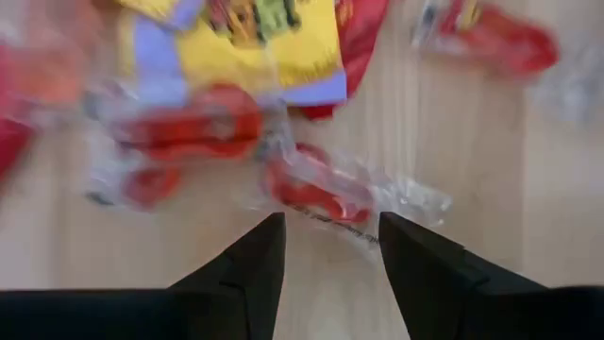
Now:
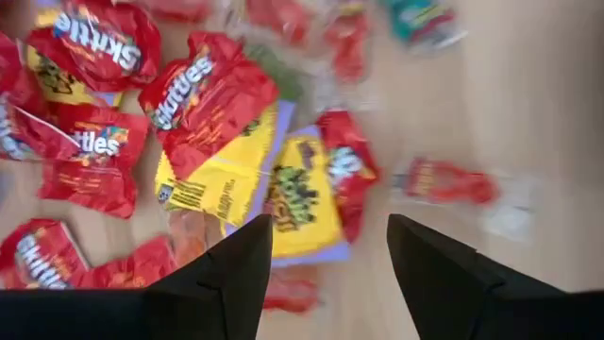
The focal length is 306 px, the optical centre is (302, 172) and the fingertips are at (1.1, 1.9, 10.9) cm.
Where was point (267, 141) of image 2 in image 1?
out of view
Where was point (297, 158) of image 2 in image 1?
out of view
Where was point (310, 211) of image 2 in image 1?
[292, 8]
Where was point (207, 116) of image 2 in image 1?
out of view
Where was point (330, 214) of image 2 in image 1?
[329, 23]
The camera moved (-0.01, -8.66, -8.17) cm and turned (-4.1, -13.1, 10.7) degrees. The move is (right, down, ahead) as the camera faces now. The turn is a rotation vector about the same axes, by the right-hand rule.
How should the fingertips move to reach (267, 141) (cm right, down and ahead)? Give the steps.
Match in image 1: out of view, so can't triangulate
Estimated depth ≈ 18.3 cm
Right of the camera = (x - centre x) * depth / focal length = (267 - 302) * 18.3 / 306 = -2.1 cm
Down from the camera = (y - centre y) * depth / focal length = (141 - 172) * 18.3 / 306 = -1.9 cm
From the fingertips = (right, down, depth) - fingertips = (-2.1, -1.9, 18.3) - (1.1, 1.9, 10.9) = (-3.2, -3.8, 7.4) cm
Between the fingers? no
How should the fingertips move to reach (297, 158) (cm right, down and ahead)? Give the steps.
Match in image 1: out of view, so can't triangulate
Estimated depth ≈ 18.2 cm
Right of the camera = (x - centre x) * depth / focal length = (297 - 302) * 18.2 / 306 = -0.3 cm
Down from the camera = (y - centre y) * depth / focal length = (158 - 172) * 18.2 / 306 = -0.8 cm
From the fingertips = (right, down, depth) - fingertips = (-0.3, -0.8, 18.2) - (1.1, 1.9, 10.9) = (-1.4, -2.7, 7.3) cm
Between the fingers? no
